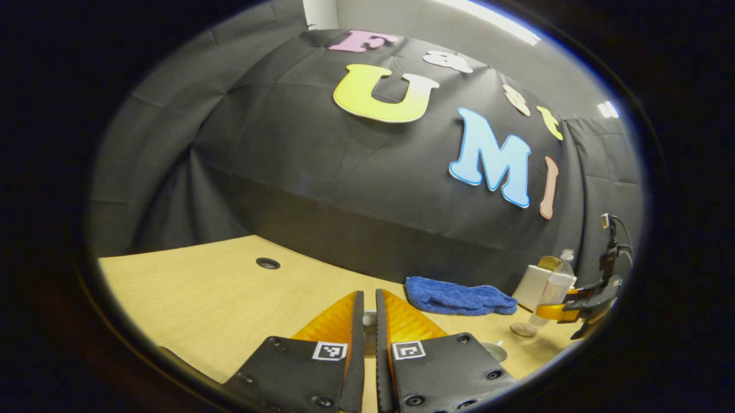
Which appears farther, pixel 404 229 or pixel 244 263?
pixel 404 229

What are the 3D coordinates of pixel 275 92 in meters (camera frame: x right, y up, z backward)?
(-0.326, 0.465, -0.484)

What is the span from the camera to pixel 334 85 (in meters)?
0.505

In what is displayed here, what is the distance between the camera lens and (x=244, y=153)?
1.570ft

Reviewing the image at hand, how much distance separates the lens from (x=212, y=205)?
45.8 cm

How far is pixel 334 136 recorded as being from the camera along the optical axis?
50.1cm

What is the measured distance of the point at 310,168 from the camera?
1.632 ft

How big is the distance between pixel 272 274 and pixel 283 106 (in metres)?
0.572

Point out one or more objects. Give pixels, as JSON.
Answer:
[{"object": "teapot lid", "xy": [369, 318]}, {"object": "wooden table", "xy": [198, 294]}, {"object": "bottle", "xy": [554, 290]}]

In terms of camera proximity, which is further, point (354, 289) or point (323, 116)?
point (323, 116)

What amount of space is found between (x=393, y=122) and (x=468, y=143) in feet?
0.856

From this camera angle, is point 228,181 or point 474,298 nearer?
point 474,298

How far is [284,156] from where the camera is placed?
19.36 inches

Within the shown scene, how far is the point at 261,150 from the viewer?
1.590ft

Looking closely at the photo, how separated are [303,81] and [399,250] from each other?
73.0cm

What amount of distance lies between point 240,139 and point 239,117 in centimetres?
11.5

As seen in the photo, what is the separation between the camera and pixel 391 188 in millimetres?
507

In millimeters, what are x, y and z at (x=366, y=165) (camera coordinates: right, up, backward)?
(-2, 129, -506)
